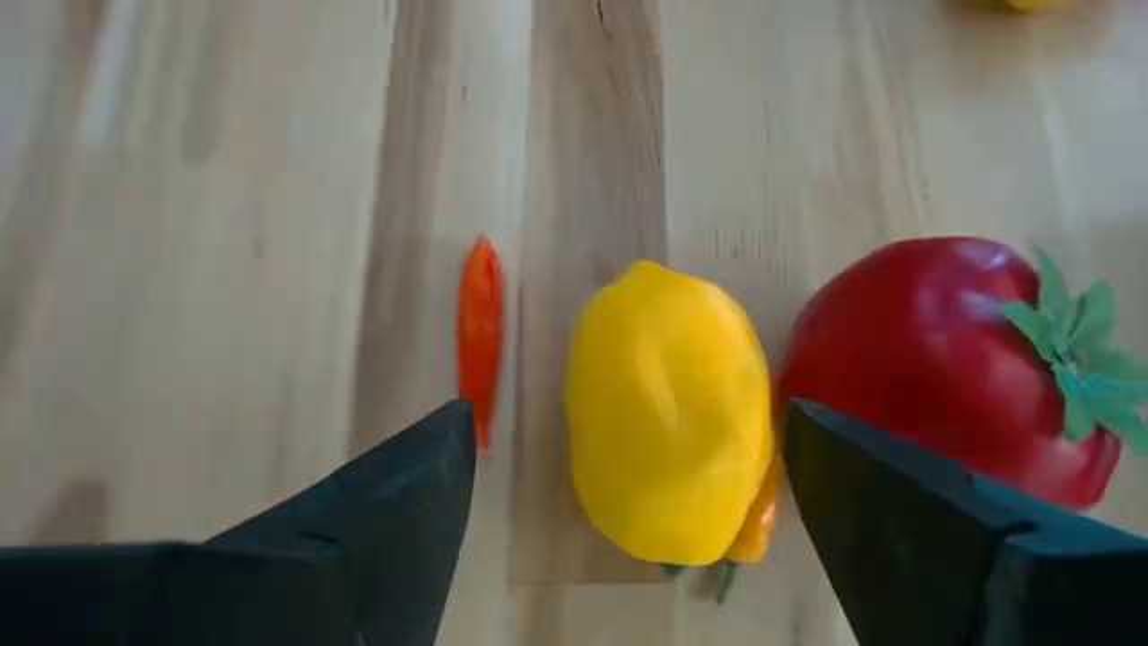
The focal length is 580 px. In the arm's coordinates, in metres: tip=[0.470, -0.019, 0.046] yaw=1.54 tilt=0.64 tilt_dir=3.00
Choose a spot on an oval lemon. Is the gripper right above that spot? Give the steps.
Oval lemon: at (668, 411)
Spot straight below the gripper: (630, 428)
Error right in the image ≈ 0.008 m
Error up in the image ≈ 0.003 m
Image right, in the arm's axes = (cos(yaw), sin(yaw)) = (cos(1.54), sin(1.54)) = (0.031, 1.000)
Image up, in the arm's axes = (-sin(yaw), cos(yaw)) = (-1.000, 0.031)
Move = error right * image right + error up * image up = 0.008 * (0.031, 1.000) + 0.003 * (-1.000, 0.031) = (-0.003, 0.008) m
Target = tip + move = (0.470, -0.019) + (-0.003, 0.008) = (0.467, -0.011) m
Distance to move = sqrt((-0.003)^2 + 0.008^2) = 0.009 m
Lined up (within 0.02 m)? 0.009 < 0.02, so yes
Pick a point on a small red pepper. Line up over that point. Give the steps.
Small red pepper: at (479, 338)
Spot straight below the gripper: (630, 428)
Error right in the image ≈ -0.035 m
Error up in the image ≈ 0.027 m
Image right, in the arm's axes = (cos(yaw), sin(yaw)) = (cos(1.54), sin(1.54)) = (0.031, 1.000)
Image up, in the arm's axes = (-sin(yaw), cos(yaw)) = (-1.000, 0.031)
Move = error right * image right + error up * image up = -0.035 * (0.031, 1.000) + 0.027 * (-1.000, 0.031) = (-0.028, -0.034) m
Target = tip + move = (0.470, -0.019) + (-0.028, -0.034) = (0.442, -0.053) m
Distance to move = sqrt((-0.028)^2 + (-0.034)^2) = 0.044 m
Lined up already (within 0.02 m)? 0.044 >= 0.02, so no
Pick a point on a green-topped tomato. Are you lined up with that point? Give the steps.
Green-topped tomato: at (947, 366)
Spot straight below the gripper: (630, 428)
Error right in the image ≈ 0.058 m
Error up in the image ≈ 0.010 m
Image right, in the arm's axes = (cos(yaw), sin(yaw)) = (cos(1.54), sin(1.54)) = (0.031, 1.000)
Image up, in the arm's axes = (-sin(yaw), cos(yaw)) = (-1.000, 0.031)
Move = error right * image right + error up * image up = 0.058 * (0.031, 1.000) + 0.010 * (-1.000, 0.031) = (-0.008, 0.058) m
Target = tip + move = (0.470, -0.019) + (-0.008, 0.058) = (0.462, 0.039) m
Distance to move = sqrt((-0.008)^2 + 0.058^2) = 0.059 m
Lined up (within 0.02 m)? 0.059 >= 0.02, so no
